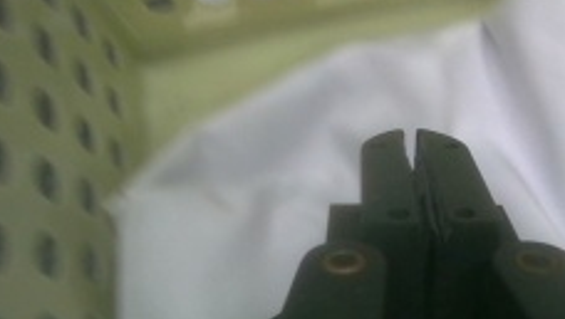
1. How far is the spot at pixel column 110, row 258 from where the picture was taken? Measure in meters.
0.129
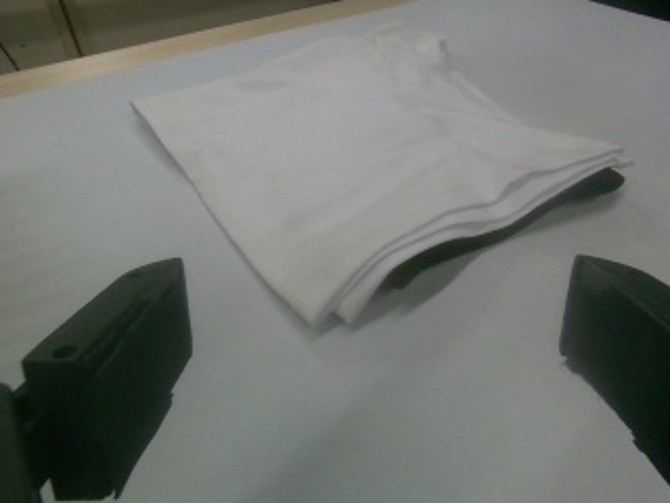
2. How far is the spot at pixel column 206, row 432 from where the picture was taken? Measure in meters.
0.149
